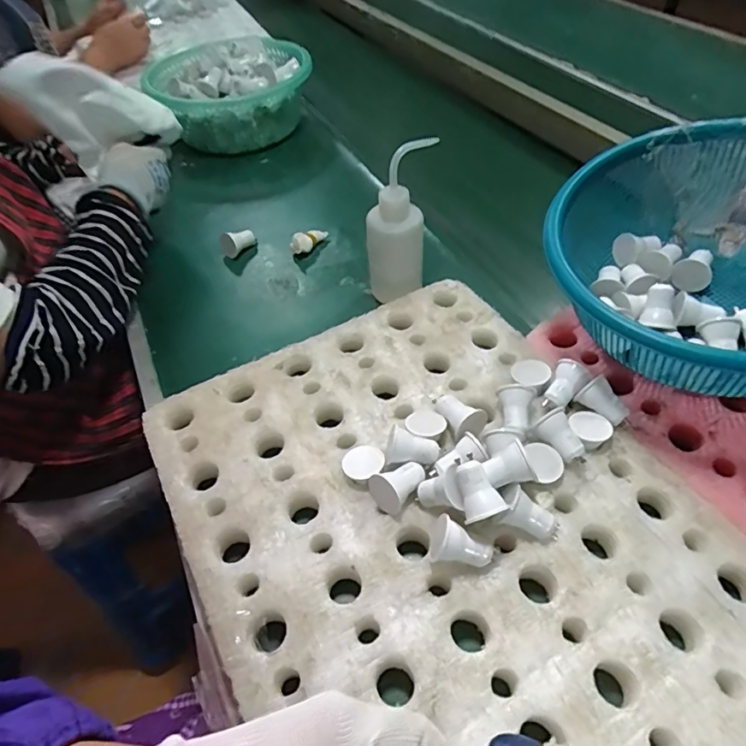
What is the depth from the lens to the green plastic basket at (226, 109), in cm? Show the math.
Edges: (142, 90), (312, 62)
Real size parallel to the image plane ≈ 29.6 cm
Apparent size = √((312 - 142)² + (90 - 62)²) = 172 px
Focal length ≈ 510 px
Distance = focal length × real size / apparent size = 510 × 29.6 / 172 = 87.8 cm
